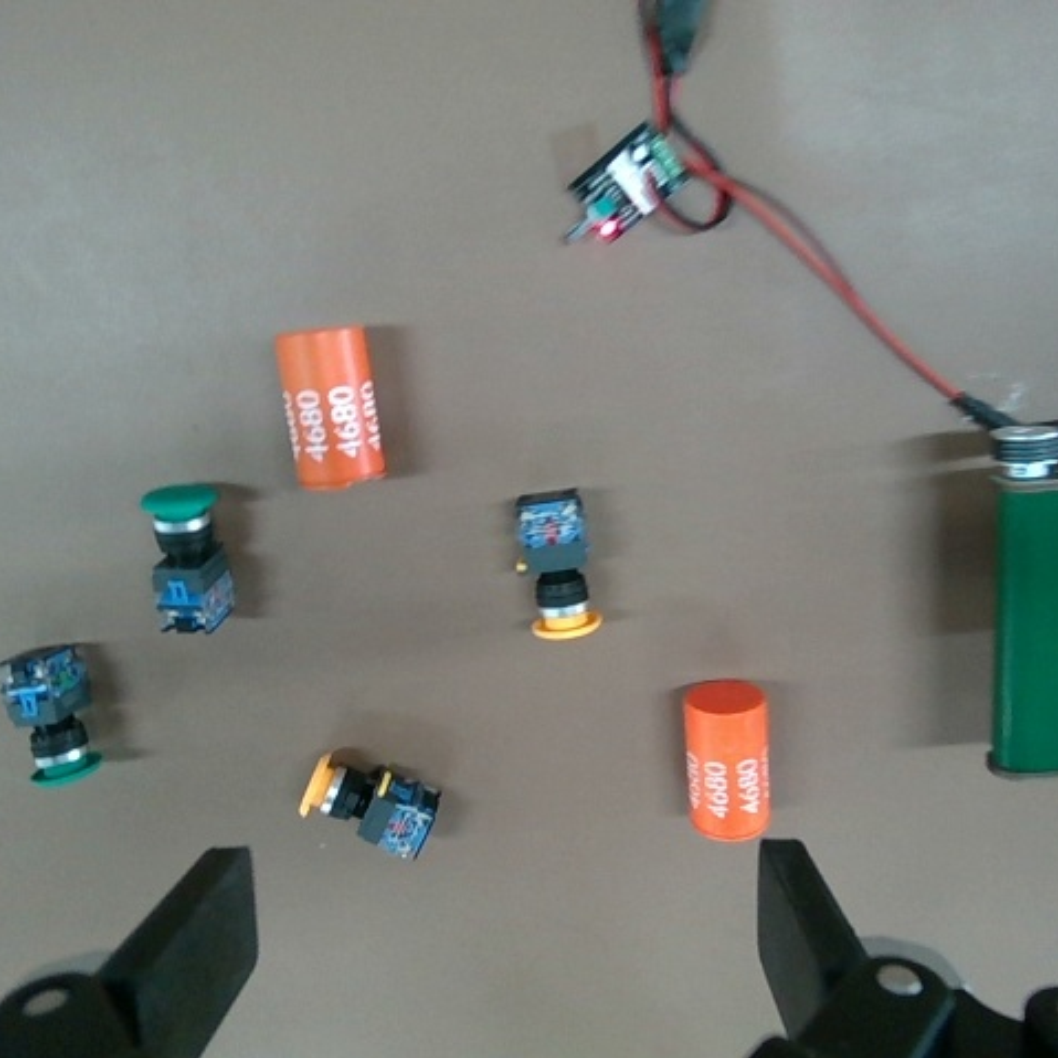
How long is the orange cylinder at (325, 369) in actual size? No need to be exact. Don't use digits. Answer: Eight centimetres
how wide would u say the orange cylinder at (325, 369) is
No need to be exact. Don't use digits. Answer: Five centimetres
